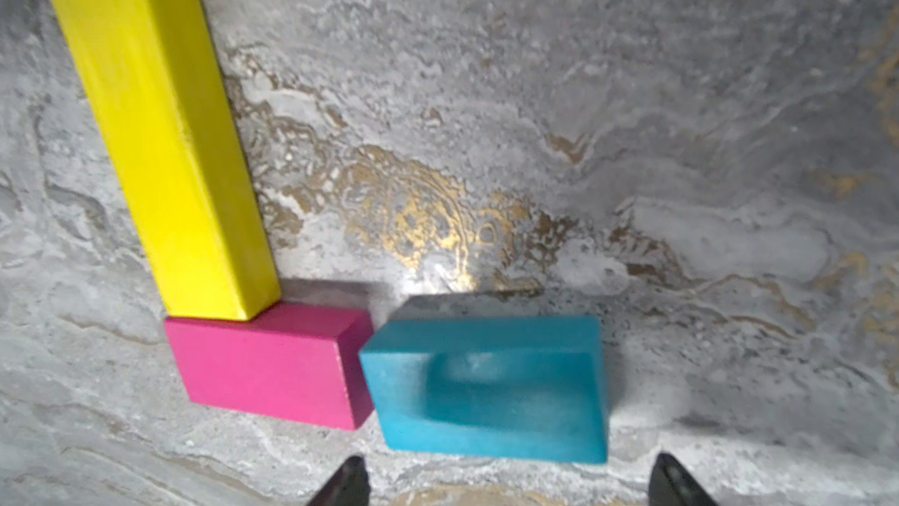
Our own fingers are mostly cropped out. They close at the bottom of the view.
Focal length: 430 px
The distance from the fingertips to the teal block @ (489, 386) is 0.8 inches.
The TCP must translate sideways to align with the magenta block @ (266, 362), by 2.8 inches left.
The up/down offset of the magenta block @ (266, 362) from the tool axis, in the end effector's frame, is 0.2 inches up.
